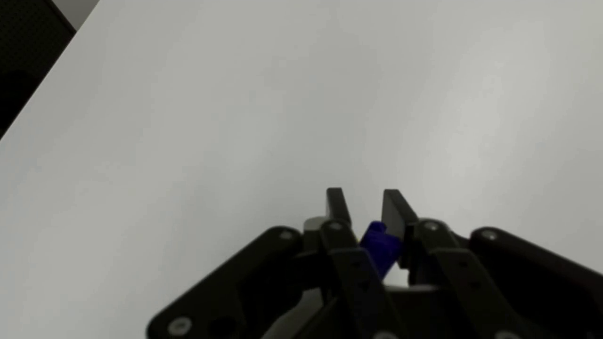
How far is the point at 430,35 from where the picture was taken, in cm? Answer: Approximately 35.2 cm.
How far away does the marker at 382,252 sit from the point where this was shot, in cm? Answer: It's about 13.6 cm away.
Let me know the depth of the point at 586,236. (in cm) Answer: Around 24.5 cm.
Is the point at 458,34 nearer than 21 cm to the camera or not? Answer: No
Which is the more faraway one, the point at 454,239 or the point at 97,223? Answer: The point at 97,223 is further away.
